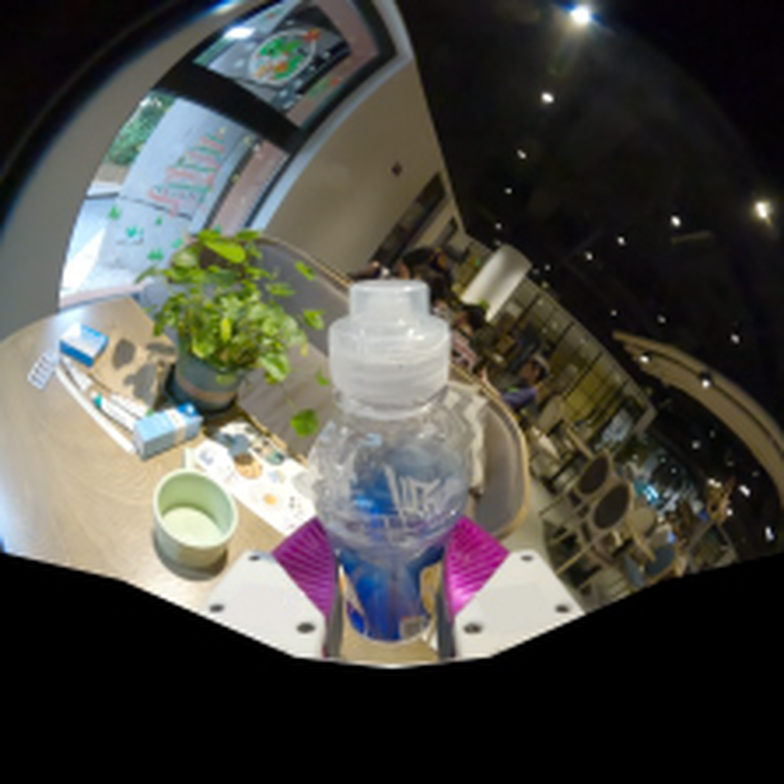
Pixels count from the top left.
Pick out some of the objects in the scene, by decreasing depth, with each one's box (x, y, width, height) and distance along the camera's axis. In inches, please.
white cylindrical lampshade: [462, 245, 70, 73]; 183.3 in
white illustrated paper: [196, 420, 119, 116]; 17.6 in
green potted plant: [136, 231, 190, 203]; 14.2 in
blue and white box: [133, 406, 70, 52]; 13.0 in
light green cup: [154, 469, 84, 98]; 12.1 in

